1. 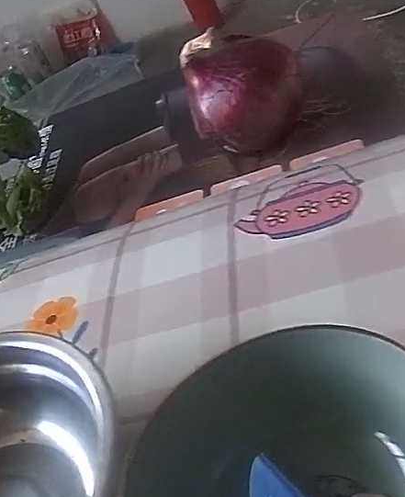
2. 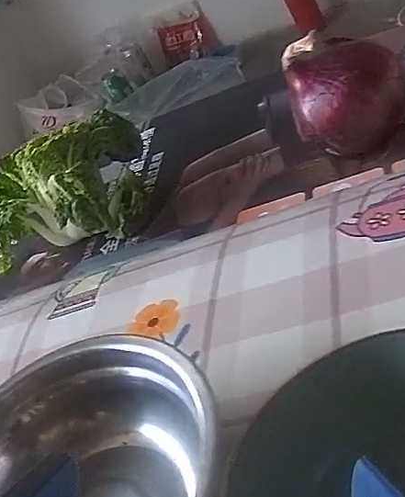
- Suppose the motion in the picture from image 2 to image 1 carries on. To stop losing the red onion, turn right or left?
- left
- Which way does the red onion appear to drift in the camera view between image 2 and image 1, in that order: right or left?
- left
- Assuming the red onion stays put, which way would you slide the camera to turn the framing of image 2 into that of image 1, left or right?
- right
